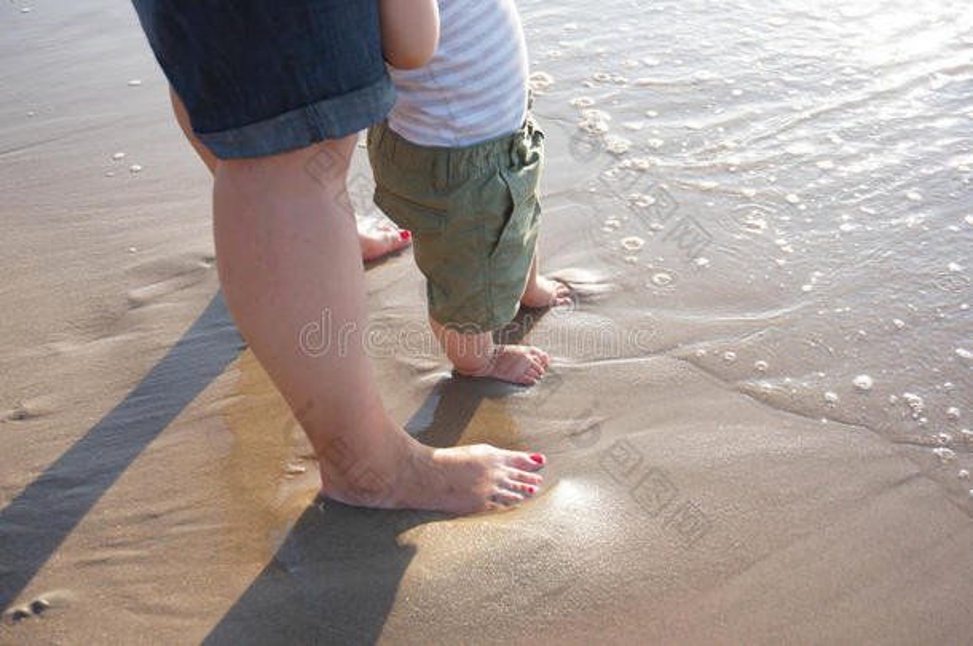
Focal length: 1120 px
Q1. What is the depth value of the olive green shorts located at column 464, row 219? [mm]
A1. 1297 mm.

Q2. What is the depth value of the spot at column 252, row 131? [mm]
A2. 1007 mm.

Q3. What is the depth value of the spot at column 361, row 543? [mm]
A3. 1190 mm.

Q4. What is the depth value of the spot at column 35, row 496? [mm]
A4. 1244 mm.

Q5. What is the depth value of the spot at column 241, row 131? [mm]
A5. 1007 mm.

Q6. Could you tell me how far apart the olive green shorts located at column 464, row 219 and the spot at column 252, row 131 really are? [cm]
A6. 35 cm.

